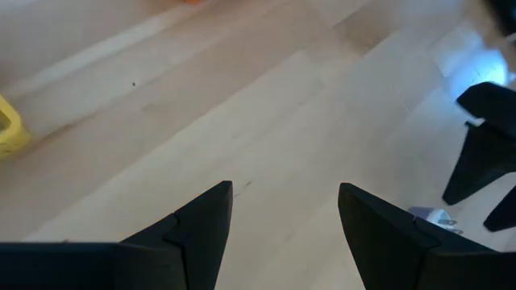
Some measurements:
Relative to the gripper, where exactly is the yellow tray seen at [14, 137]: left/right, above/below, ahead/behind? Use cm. left by 15.5cm, up by 0.9cm, forward by 4.8cm
